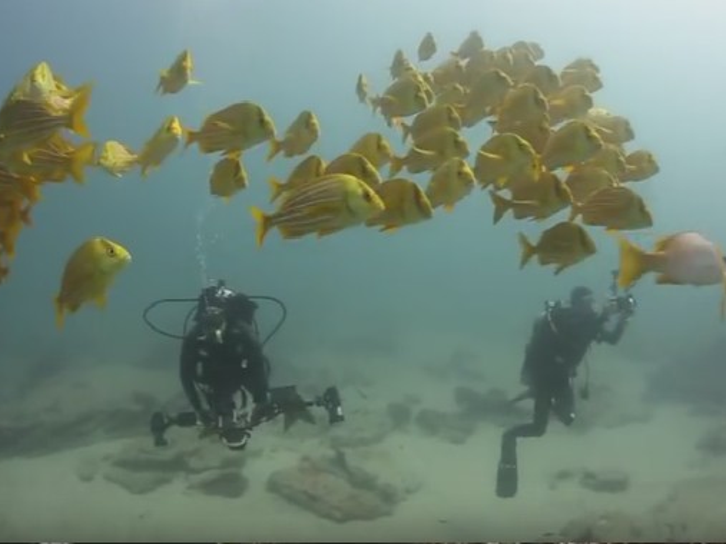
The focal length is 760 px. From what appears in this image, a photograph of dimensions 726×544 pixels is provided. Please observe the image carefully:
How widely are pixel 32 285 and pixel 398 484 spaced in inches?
1059

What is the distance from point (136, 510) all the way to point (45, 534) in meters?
0.76

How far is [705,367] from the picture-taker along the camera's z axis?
14.9 meters

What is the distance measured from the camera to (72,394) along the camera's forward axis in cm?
1217

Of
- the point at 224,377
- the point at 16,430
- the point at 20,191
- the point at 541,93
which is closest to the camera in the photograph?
the point at 20,191

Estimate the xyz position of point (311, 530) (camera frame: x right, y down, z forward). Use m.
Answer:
(-0.42, 2.12, 6.24)

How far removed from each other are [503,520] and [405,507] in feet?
2.84

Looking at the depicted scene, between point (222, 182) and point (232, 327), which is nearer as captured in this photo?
point (222, 182)

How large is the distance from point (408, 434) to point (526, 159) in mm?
6763

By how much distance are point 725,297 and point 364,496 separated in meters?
3.58

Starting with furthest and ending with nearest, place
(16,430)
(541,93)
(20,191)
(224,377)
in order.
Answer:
(16,430) → (224,377) → (541,93) → (20,191)

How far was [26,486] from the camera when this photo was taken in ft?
24.5

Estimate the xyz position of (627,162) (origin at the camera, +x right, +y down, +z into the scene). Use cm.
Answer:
(177, -73, 501)

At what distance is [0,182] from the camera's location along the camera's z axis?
12.2 ft

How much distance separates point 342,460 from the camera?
7408 millimetres

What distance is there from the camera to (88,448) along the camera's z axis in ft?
28.2

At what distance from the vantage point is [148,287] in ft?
131

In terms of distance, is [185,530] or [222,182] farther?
[185,530]

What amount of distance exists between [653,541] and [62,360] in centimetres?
1371

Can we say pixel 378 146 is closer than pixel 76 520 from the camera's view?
Yes

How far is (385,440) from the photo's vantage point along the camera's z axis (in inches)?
385

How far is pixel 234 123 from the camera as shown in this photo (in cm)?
405

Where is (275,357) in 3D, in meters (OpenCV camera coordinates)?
(-2.15, 2.11, 18.81)
